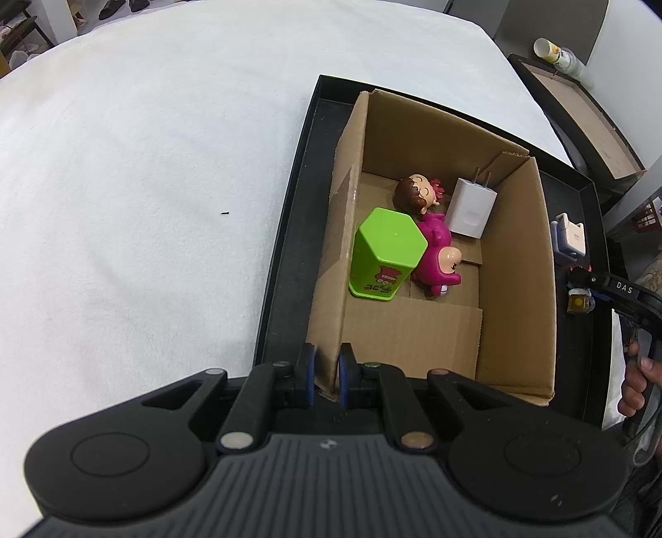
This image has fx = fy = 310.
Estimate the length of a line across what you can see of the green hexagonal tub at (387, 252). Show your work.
True size ≈ 7.0 cm
Edge pixels: (362, 298), (404, 213)
Apparent size = √((404 − 362)² + (298 − 213)²) = 95 px
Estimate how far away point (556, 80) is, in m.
0.549
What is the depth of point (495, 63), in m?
0.423
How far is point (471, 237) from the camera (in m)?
0.269
